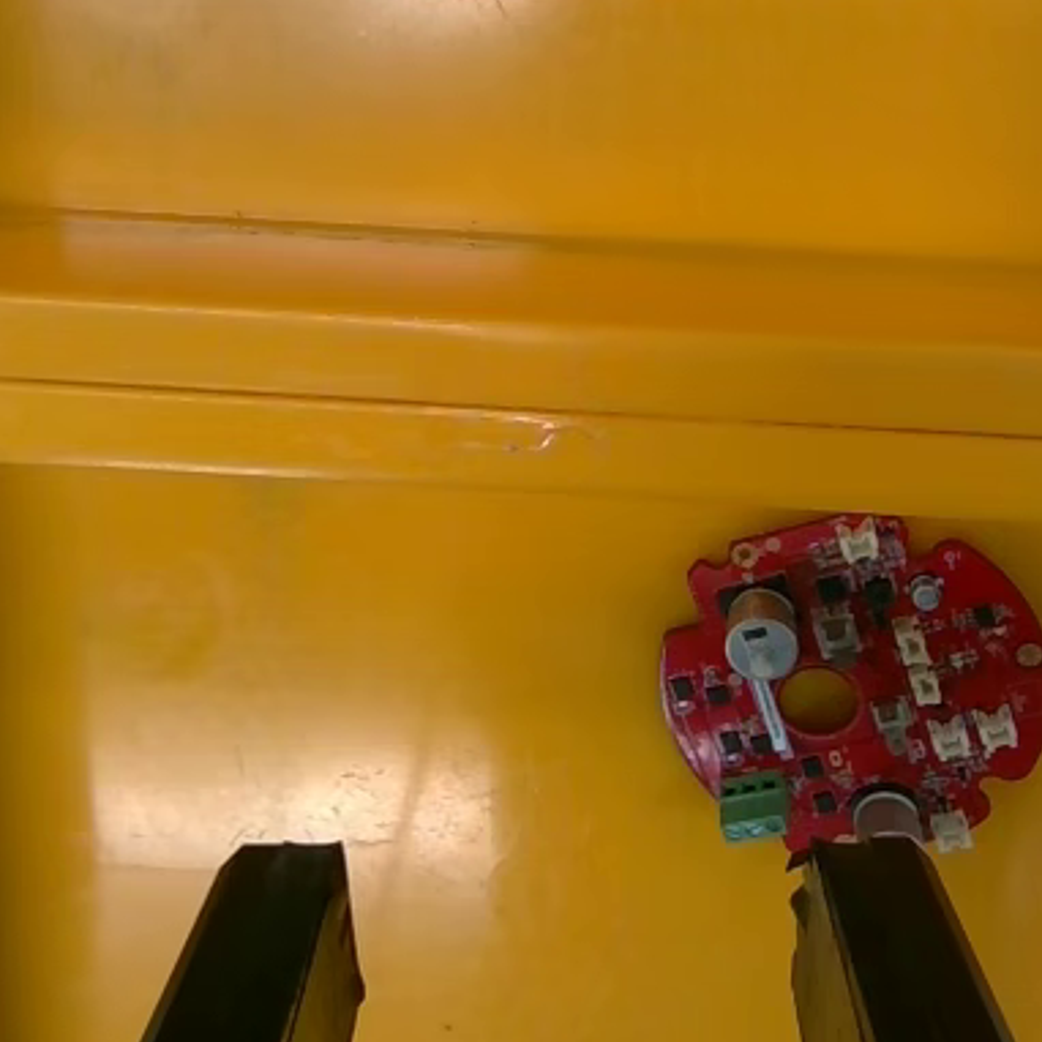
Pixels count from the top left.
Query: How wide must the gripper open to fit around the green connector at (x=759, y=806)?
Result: 1.6 cm
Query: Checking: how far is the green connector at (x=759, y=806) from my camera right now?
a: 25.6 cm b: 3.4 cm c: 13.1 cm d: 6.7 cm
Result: a: 25.6 cm
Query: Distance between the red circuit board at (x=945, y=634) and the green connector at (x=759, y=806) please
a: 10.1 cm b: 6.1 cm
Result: b: 6.1 cm
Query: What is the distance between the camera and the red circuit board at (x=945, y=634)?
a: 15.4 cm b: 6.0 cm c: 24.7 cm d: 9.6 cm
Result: c: 24.7 cm
